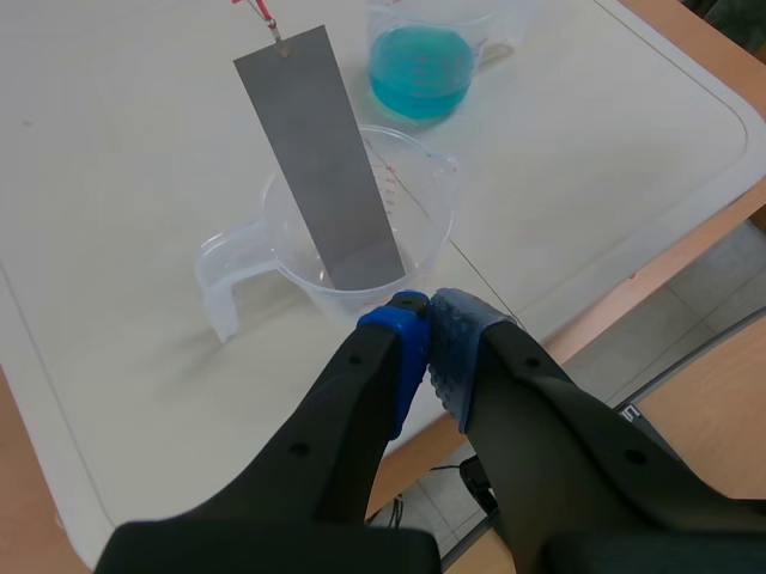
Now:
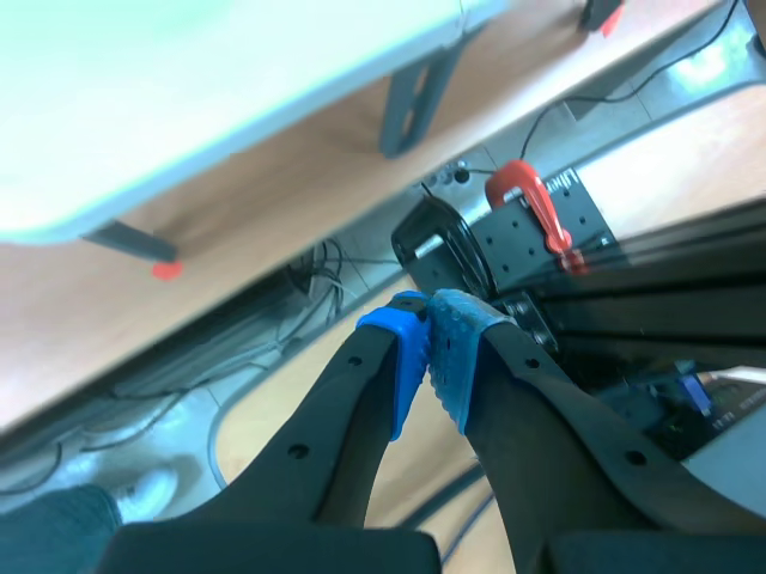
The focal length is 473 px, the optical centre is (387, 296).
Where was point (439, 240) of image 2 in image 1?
hidden
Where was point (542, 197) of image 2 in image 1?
hidden
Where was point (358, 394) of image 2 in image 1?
on the gripper
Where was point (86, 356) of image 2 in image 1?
out of view
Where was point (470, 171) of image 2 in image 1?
hidden
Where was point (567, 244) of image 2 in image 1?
hidden
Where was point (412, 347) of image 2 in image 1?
on the gripper
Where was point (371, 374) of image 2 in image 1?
on the gripper
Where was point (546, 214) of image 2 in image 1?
hidden
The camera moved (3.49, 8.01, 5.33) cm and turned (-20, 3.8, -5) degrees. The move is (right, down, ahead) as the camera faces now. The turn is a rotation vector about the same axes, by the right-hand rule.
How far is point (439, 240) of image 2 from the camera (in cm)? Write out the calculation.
Same point in image 1: hidden, so can't triangulate
Depth ~ 44.3 cm
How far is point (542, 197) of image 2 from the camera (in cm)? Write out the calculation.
Same point in image 1: hidden, so can't triangulate
Depth ~ 42.8 cm
